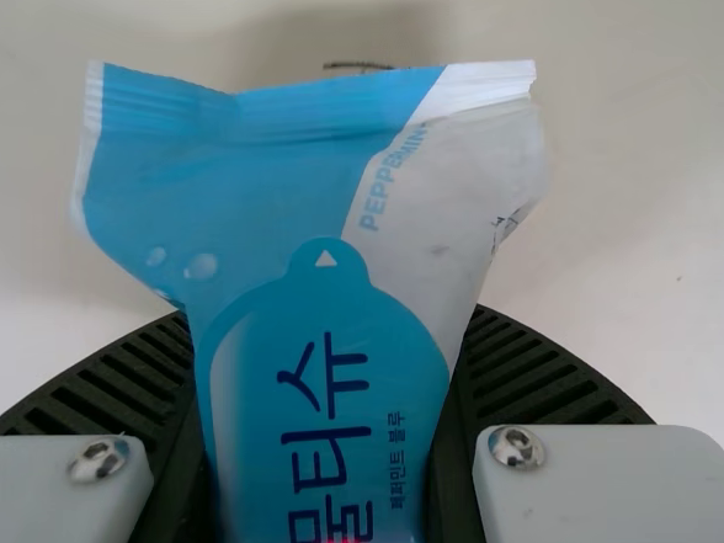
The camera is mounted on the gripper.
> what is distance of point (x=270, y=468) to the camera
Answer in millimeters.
77 mm
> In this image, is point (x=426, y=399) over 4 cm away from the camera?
yes
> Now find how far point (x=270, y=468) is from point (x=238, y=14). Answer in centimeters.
10.2 cm
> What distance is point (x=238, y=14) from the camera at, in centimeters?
11.5 cm
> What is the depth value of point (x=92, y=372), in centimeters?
8.9 cm
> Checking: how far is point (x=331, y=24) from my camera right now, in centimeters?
11.6 cm
